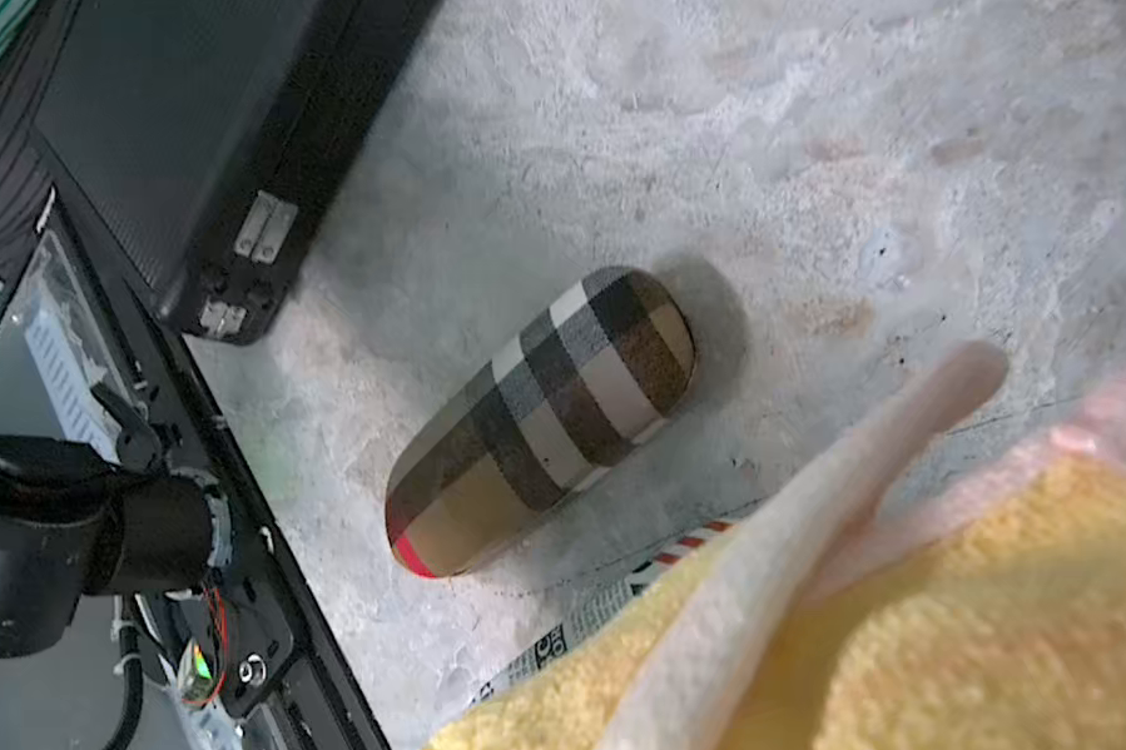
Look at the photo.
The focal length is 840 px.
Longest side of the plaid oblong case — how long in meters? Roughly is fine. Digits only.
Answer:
0.16
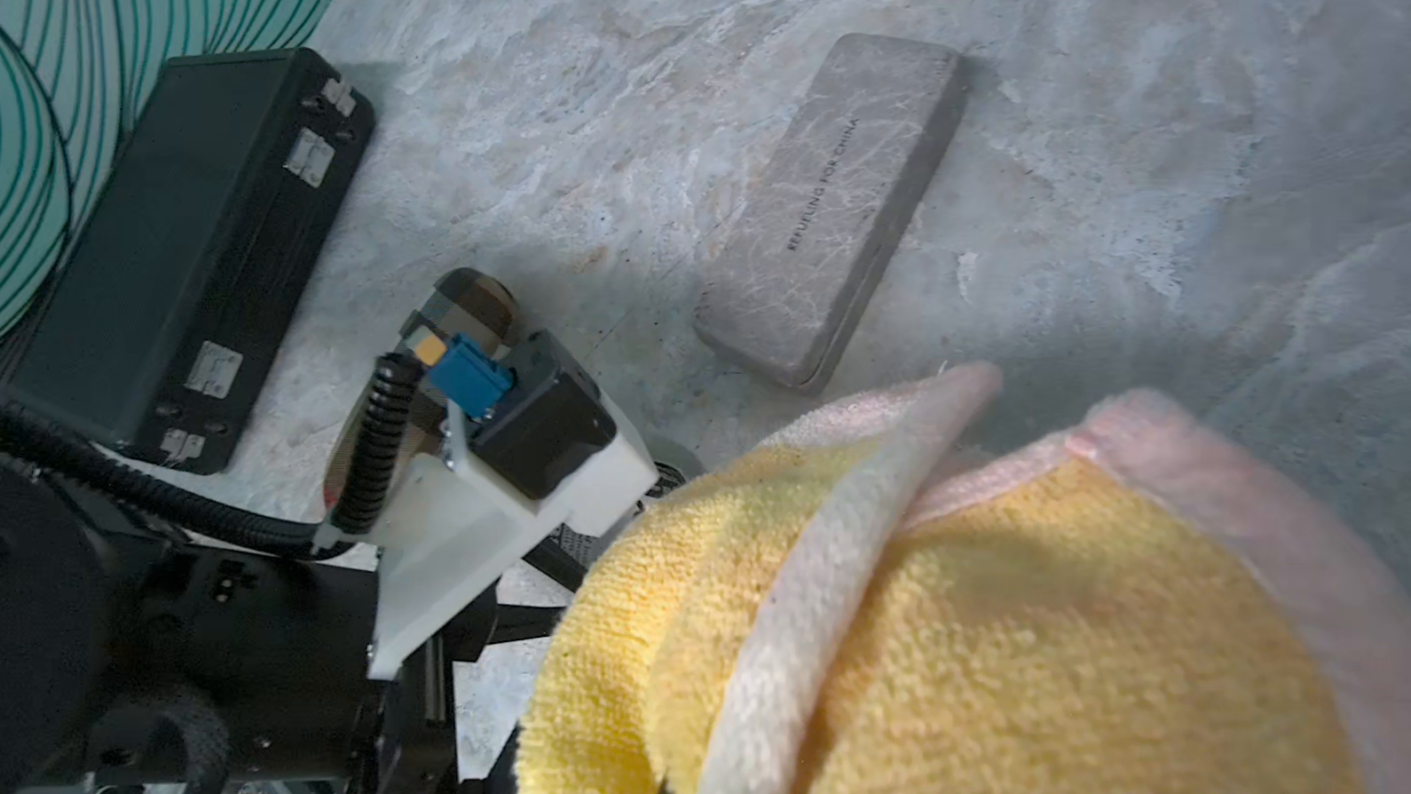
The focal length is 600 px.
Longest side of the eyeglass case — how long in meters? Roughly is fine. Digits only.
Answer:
0.17
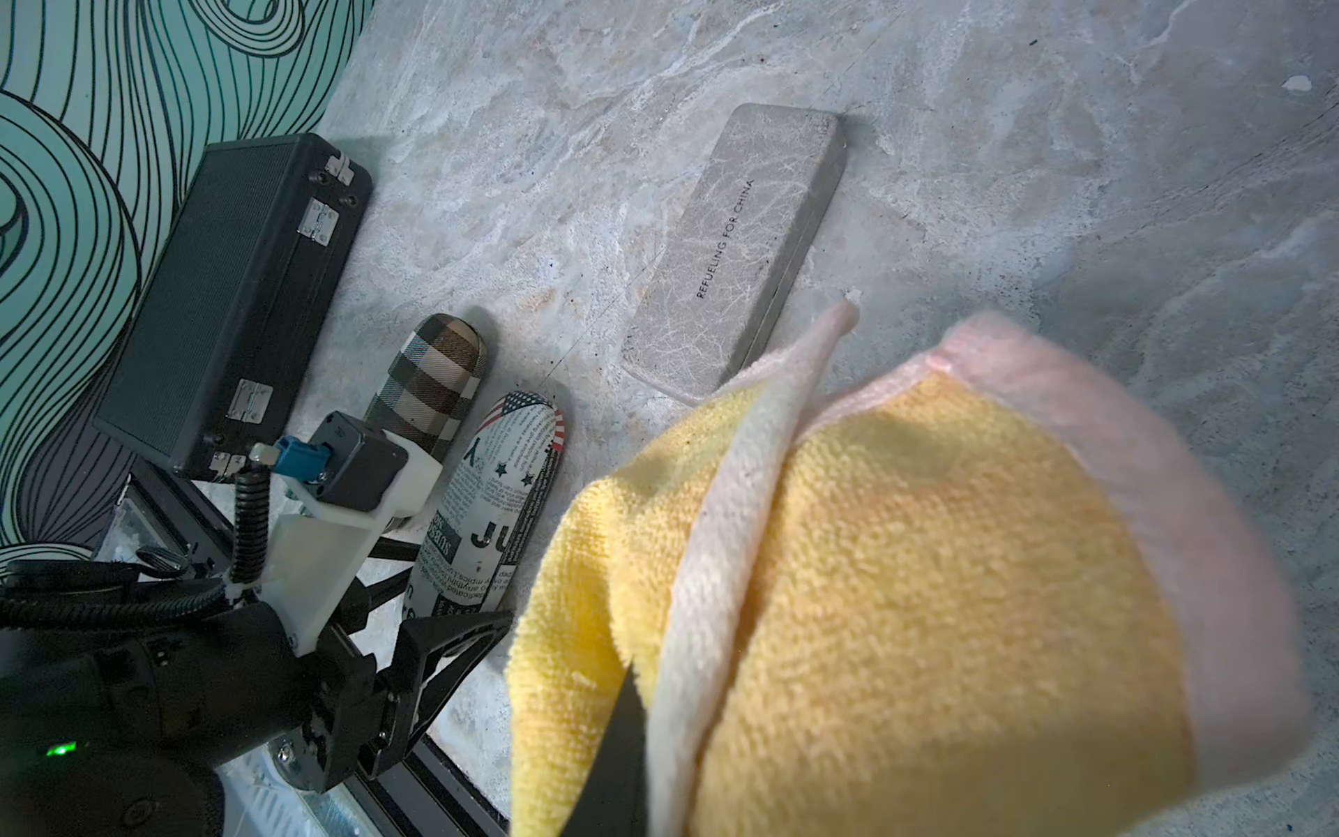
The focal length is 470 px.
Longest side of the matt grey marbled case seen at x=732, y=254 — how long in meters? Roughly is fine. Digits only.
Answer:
0.17
